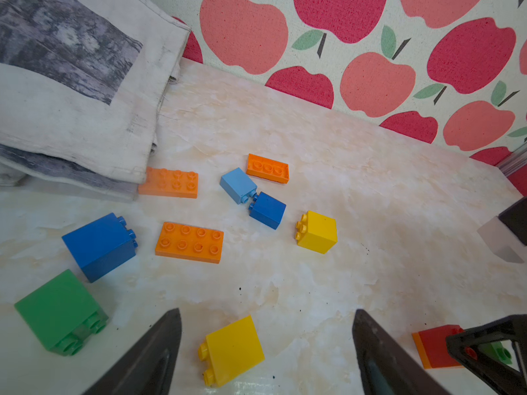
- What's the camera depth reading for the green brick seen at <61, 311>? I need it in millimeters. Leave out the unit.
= 150
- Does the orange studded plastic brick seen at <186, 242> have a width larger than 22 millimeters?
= Yes
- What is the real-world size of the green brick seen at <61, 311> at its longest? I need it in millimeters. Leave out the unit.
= 48
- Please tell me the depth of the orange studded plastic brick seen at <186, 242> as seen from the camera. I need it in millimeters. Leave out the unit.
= 225
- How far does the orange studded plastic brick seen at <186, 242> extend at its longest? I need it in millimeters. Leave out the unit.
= 62
